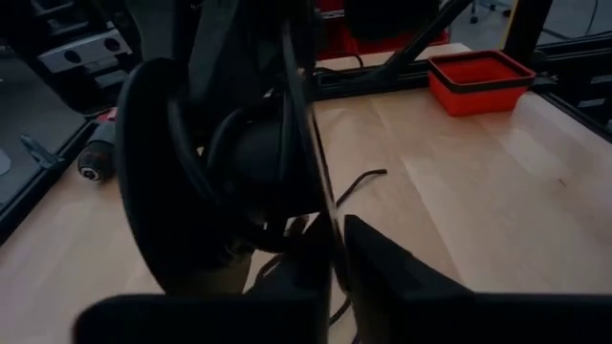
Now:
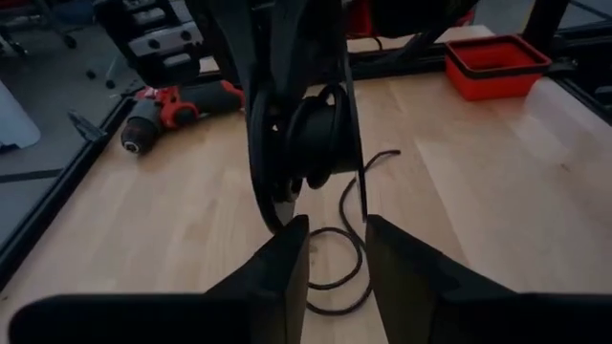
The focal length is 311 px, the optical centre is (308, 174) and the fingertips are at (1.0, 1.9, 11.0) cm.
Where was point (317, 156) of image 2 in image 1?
[264, 183]
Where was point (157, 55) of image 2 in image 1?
[85, 73]
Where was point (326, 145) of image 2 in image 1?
[275, 168]
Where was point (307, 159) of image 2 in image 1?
[250, 186]
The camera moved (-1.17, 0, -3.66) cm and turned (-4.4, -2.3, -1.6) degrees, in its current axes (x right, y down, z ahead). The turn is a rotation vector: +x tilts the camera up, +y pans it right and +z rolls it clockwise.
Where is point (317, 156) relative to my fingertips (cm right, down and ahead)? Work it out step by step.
Same point in image 1: (264, 183)
Lens distortion: small
With the camera's turn undone = (264, 183) rotated by (4.4, 2.3, 1.6) degrees = (277, 158)
Parallax in x = 277 - 317 = -40 px
Pixels from centre = 277 - 308 = -31 px
Depth = (focal length * move right - pixels from centre * move ahead) / parallax = (311 * (-1.17) - (-31) * (-3.66)) / (-40) = (-363.87 - 113.46) / (-40) = -477.33 / (-40) = 11.9 cm
Right of the camera = (x - centre x) * depth / focal length = (317 - 308) * 11.9 / 311 = 0.3 cm
Down from the camera = (y - centre y) * depth / focal length = (156 - 174) * 11.9 / 311 = -0.7 cm
Offset = (right, down, depth) - fingertips = (0.3, -0.7, 11.9) - (1.0, 1.9, 11.0) = (-0.7, -2.6, 0.9) cm
Between the fingers? no
